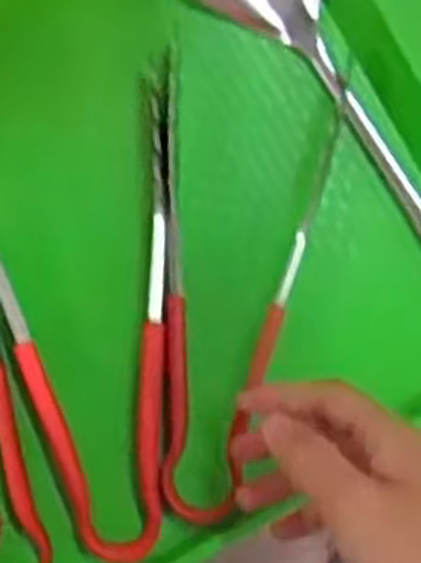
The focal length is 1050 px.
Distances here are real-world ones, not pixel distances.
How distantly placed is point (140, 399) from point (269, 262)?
0.323 ft

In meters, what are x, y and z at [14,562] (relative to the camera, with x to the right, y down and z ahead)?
(-0.097, 0.139, 0.502)

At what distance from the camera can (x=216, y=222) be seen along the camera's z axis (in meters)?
0.55

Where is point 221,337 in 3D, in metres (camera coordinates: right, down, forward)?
(0.005, 0.029, 0.553)

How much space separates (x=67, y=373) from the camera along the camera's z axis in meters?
0.53

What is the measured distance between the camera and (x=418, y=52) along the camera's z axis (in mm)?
528

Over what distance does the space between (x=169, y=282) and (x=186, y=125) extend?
8.7 cm

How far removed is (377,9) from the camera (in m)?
0.53

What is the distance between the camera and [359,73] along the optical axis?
0.54m

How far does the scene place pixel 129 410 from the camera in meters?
0.52

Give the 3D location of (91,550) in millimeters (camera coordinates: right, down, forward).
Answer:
(-59, 134, 510)

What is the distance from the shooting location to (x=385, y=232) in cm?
53.8

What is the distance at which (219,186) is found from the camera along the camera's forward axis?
0.55 m

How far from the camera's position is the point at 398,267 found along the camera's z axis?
0.54 m
